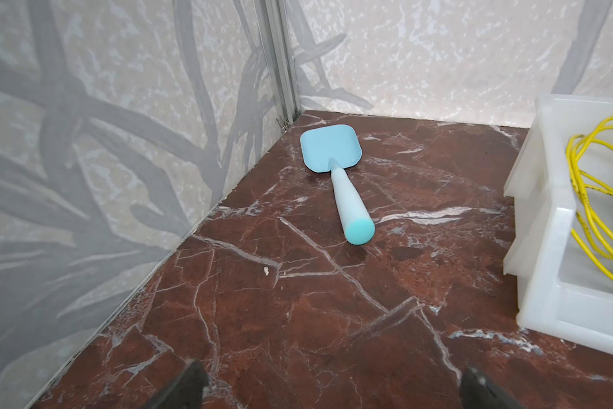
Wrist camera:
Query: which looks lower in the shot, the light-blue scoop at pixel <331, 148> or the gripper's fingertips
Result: the gripper's fingertips
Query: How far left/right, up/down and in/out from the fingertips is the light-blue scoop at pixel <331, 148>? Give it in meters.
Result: right 0.004 m / up 0.030 m / forward 0.269 m
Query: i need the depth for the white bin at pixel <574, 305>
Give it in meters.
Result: around 0.141 m
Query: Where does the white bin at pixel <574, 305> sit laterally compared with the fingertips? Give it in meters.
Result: right 0.133 m
